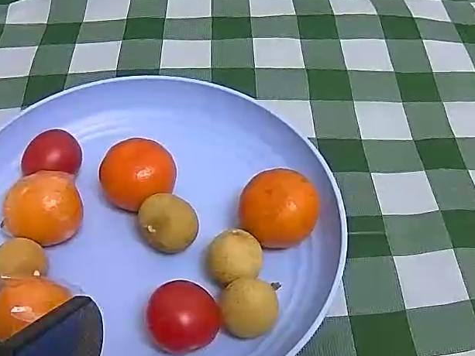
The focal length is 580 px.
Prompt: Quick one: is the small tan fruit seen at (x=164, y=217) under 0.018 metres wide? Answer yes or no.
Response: no

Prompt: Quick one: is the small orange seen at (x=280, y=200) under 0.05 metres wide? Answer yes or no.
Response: yes

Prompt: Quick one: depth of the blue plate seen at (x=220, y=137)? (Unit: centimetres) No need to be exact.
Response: approx. 32 centimetres

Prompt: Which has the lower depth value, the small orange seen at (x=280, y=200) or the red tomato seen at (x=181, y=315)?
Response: the red tomato

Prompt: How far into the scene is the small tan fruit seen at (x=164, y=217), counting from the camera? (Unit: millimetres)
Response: approx. 265 millimetres

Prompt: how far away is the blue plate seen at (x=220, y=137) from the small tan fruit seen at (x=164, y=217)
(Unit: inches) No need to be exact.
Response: approx. 3 inches

